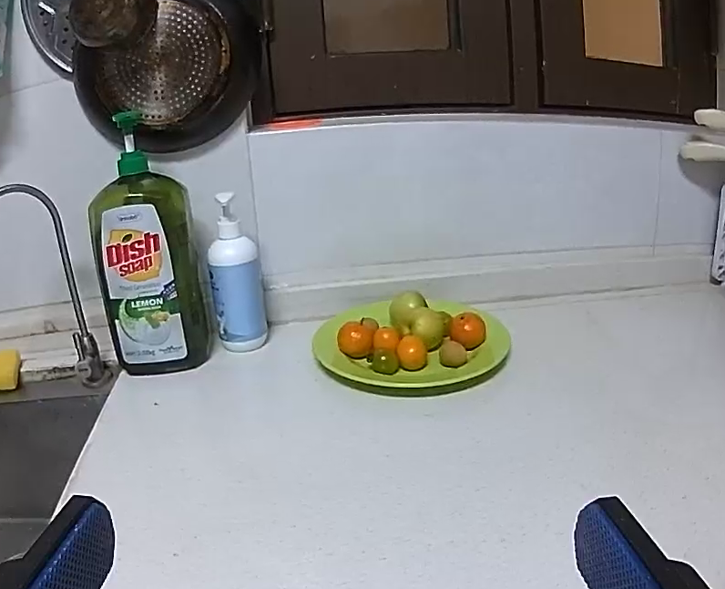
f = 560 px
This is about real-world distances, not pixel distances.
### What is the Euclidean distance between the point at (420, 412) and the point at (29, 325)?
approx 55.1 centimeters

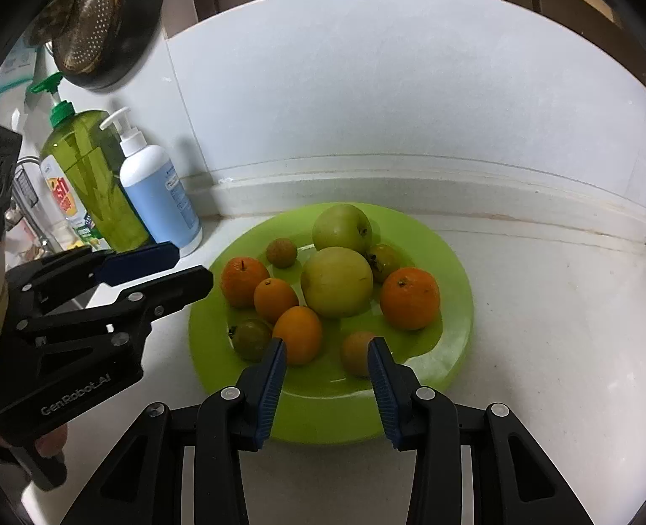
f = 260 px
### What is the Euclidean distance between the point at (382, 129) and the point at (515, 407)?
approx 26.0 centimeters

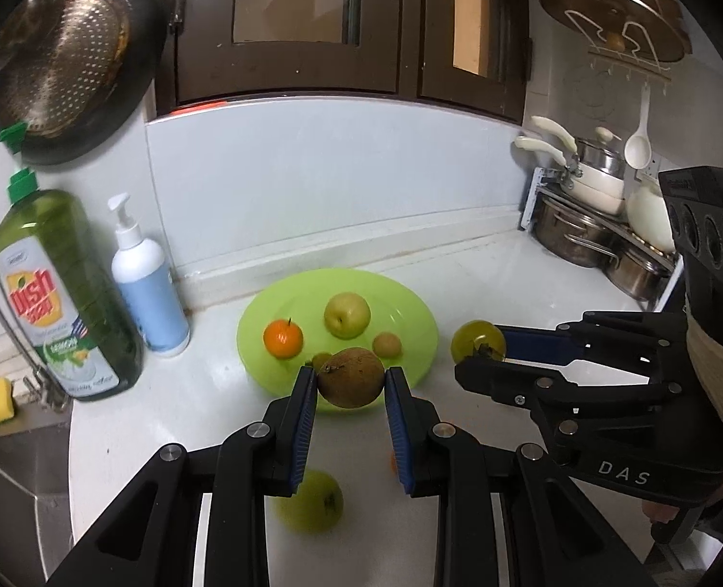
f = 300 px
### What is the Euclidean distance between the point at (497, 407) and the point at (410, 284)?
approx 22.1 centimeters

